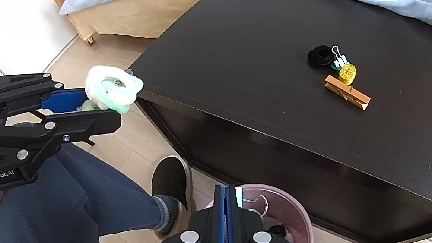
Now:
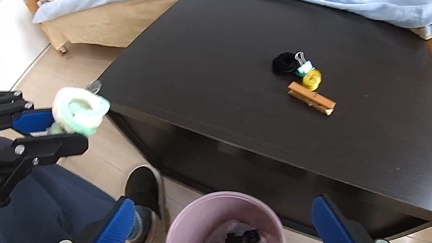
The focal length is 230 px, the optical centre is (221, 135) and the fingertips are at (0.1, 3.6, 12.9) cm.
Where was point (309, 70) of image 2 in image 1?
[345, 65]
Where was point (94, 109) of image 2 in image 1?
[127, 87]
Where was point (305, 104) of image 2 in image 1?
[341, 98]
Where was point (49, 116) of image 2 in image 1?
[80, 95]
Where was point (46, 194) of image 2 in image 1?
[72, 180]
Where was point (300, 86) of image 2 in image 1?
[336, 79]
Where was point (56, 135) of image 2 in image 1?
[89, 112]
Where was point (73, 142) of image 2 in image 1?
[106, 119]
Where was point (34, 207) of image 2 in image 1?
[59, 192]
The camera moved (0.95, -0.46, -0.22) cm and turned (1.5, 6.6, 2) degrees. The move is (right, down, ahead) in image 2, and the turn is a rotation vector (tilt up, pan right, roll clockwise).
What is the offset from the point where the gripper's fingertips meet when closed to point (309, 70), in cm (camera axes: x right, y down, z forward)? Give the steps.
In image 1: (345, 65)
Lens distortion: too large to triangulate
Estimated depth ≈ 28.4 cm
Right of the camera ≈ 11.8 cm
Down from the camera ≈ -8.7 cm
From the fingertips = (right, down, depth) - fingertips = (11.8, -8.7, 28.4) - (0.1, 3.6, 12.9) = (11.7, -12.3, 15.5) cm
Is that point where the fingertips would close? no
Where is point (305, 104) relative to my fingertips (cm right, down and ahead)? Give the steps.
In image 1: (341, 98)
Lens distortion: too large to triangulate
Estimated depth ≈ 27.1 cm
Right of the camera ≈ 10.4 cm
Down from the camera ≈ -3.9 cm
From the fingertips = (right, down, depth) - fingertips = (10.4, -3.9, 27.1) - (0.1, 3.6, 12.9) = (10.3, -7.5, 14.2) cm
Is that point where the fingertips would close? no
